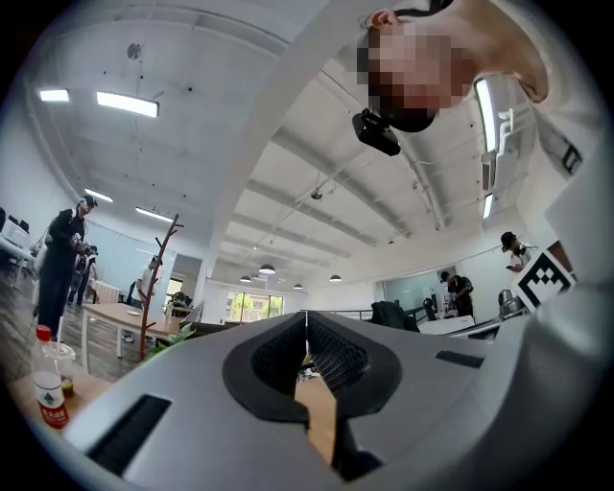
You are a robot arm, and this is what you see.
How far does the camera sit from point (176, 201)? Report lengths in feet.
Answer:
11.6 feet.
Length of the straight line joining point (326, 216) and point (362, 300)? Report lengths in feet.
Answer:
13.3 feet.
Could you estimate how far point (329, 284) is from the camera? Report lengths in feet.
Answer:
23.7 feet.
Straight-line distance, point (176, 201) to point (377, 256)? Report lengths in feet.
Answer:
25.6 feet.
